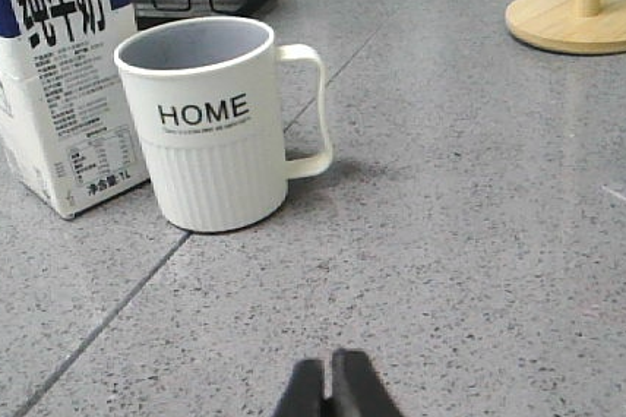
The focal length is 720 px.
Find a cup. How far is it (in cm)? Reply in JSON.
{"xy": [215, 122], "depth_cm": 35.7}
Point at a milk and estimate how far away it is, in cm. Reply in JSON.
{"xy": [44, 56], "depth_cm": 37.4}
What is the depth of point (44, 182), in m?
0.413
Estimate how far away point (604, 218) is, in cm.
37.5
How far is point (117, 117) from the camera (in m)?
0.416
